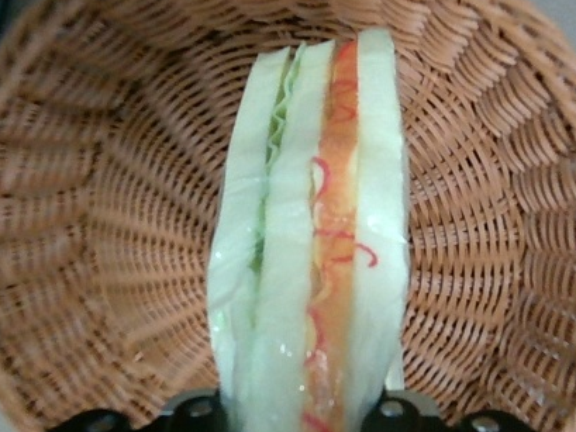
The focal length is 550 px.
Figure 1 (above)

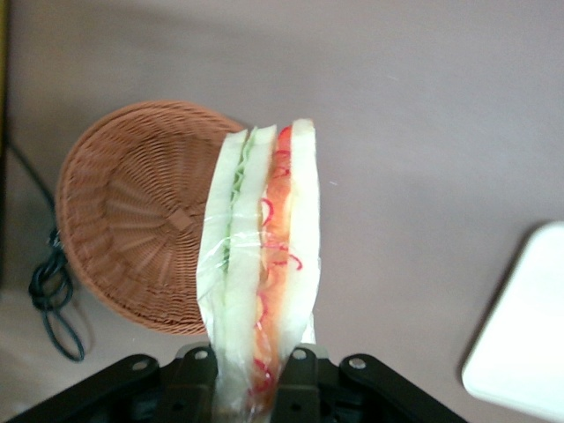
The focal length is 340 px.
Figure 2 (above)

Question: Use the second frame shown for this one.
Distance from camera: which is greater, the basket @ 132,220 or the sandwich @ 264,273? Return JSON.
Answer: {"value": "basket"}

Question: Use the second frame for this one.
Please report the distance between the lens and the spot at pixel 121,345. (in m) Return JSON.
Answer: {"value_m": 0.529}

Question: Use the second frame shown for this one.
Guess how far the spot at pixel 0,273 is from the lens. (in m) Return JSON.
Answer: {"value_m": 0.514}

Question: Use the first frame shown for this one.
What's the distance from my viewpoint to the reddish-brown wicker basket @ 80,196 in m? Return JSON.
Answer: {"value_m": 0.285}

